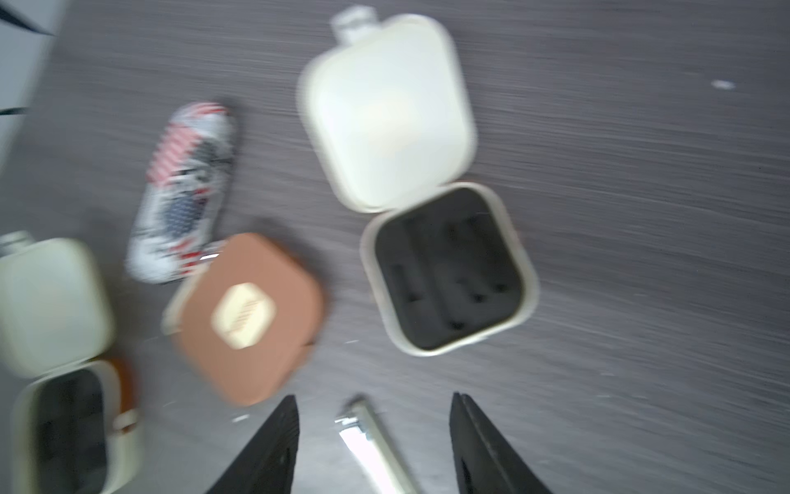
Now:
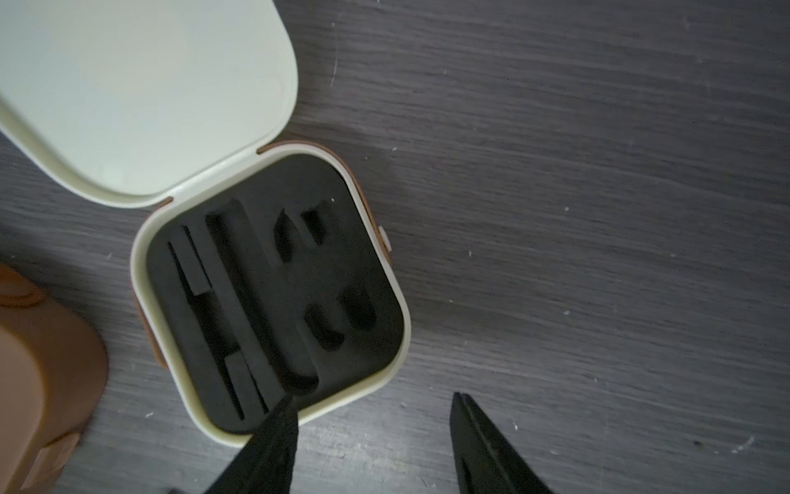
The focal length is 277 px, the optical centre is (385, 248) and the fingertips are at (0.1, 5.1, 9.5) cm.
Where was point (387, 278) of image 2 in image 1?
[516, 261]
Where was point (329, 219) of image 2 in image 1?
[478, 226]
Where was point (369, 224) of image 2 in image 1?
[505, 229]
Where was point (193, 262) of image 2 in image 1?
[397, 245]
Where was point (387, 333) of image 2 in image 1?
[512, 297]
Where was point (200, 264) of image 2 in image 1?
[401, 247]
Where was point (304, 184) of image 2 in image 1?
[464, 205]
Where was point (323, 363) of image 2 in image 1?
[472, 311]
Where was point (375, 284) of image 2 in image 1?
[505, 267]
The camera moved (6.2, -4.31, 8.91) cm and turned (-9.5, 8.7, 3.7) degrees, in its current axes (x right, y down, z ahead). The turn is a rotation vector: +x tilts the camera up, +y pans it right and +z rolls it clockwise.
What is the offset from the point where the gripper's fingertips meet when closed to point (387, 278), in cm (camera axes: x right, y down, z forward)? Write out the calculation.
In image 1: (516, 261)
Lens distortion: small
Without the rotation = (516, 261) rotated by (9.5, -8.7, -3.7) degrees = (467, 209)
Shift in x = 467 - 387 = 80 px
Pixels from centre = 467 - 385 = 82 px
Depth = (focal length × move right - pixels from centre × move ahead) / shift = (277 × 6.2 - 82 × 8.91) / 80 = (1717.4 - 730.62) / 80 = 986.78 / 80 = 12.3 cm
Right of the camera = (x - centre x) × depth / focal length = (387 - 385) × 12.3 / 277 = 0.1 cm
Down from the camera = (y - centre y) × depth / focal length = (278 - 248) × 12.3 / 277 = 1.3 cm
From the fingertips = (right, down, depth) - fingertips = (0.1, 1.3, 12.3) - (0.1, 5.1, 9.5) = (0.0, -3.8, 2.8) cm
If I closed now, would that point be between the fingertips? no
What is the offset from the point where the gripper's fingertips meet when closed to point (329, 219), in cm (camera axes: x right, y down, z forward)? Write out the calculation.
In image 1: (478, 226)
Lens distortion: small
Without the rotation = (478, 226) rotated by (9.5, -8.7, -3.7) degrees = (432, 176)
Shift in x = 432 - 329 = 103 px
Pixels from centre = 432 - 385 = 47 px
Depth = (focal length × move right - pixels from centre × move ahead) / shift = (277 × 6.2 - 47 × 8.91) / 103 = (1717.4 - 418.77) / 103 = 1298.63 / 103 = 12.6 cm
Right of the camera = (x - centre x) × depth / focal length = (329 - 385) × 12.6 / 277 = -2.5 cm
Down from the camera = (y - centre y) × depth / focal length = (219 - 248) × 12.6 / 277 = -1.3 cm
From the fingertips = (right, down, depth) - fingertips = (-2.5, -1.3, 12.6) - (0.1, 5.1, 9.5) = (-2.6, -6.4, 3.1) cm
If I closed now, would that point be between the fingertips? no
